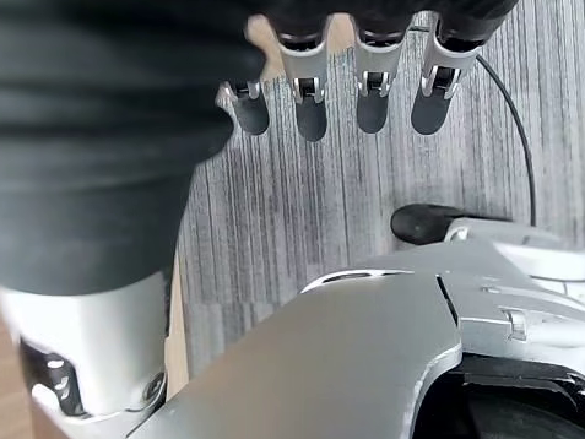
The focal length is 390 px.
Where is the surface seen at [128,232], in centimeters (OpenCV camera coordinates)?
(-2.6, 0.2, 6.1)

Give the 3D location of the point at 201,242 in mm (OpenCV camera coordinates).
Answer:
(-176, 44, 747)

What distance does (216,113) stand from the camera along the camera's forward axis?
0.217ft

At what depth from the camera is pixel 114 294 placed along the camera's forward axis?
6.6 centimetres

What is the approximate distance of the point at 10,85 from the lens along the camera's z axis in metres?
0.047

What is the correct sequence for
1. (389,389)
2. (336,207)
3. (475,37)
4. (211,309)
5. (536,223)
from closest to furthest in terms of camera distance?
(389,389), (475,37), (536,223), (336,207), (211,309)

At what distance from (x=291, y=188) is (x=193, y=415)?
59.8 centimetres

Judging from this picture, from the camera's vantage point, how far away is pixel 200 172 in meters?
0.743

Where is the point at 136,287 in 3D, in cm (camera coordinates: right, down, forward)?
(-2.7, 1.2, 6.8)

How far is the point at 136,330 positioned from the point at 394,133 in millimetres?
592

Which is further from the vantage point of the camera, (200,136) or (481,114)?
(481,114)

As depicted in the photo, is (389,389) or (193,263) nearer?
(389,389)

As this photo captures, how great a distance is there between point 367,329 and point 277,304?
60.6cm

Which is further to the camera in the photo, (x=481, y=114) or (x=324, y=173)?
(x=324, y=173)

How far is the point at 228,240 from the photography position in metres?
0.726

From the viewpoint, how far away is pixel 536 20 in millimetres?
534

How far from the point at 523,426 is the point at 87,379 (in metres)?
0.090

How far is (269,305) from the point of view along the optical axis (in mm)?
701

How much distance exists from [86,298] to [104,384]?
20 mm

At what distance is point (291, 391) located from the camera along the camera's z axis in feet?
0.288

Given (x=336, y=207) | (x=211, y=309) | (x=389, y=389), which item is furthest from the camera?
(x=211, y=309)

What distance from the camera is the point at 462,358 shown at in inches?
4.14

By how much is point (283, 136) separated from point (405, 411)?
0.630 metres
